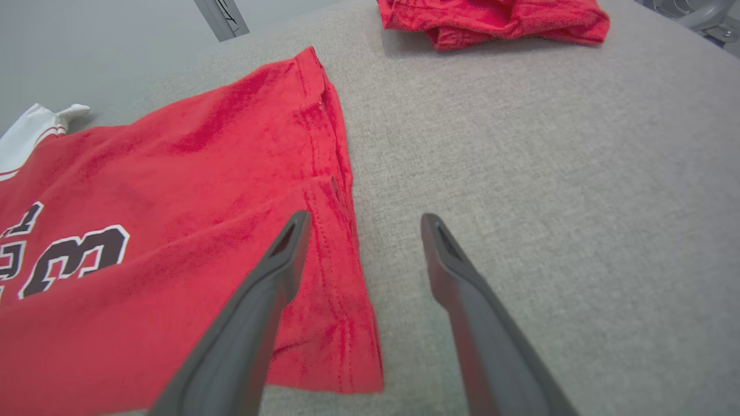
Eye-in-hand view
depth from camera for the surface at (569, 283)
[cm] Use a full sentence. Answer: The surface at (569, 283) sits 11.3 cm from the camera.
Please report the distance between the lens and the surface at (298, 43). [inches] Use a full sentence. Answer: Along the camera's viewing axis, the surface at (298, 43) is 11.1 in out.
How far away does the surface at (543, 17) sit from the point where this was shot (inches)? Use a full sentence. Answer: In this image, the depth of the surface at (543, 17) is roughly 7.2 in.
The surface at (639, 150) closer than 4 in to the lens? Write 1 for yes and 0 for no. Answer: 0
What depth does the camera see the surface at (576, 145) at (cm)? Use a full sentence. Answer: The distance between the lens and the surface at (576, 145) is 14.9 cm.
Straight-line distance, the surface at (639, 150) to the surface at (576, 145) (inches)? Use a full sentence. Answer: Taking depth into account, the surface at (639, 150) and the surface at (576, 145) are 1.1 in apart.
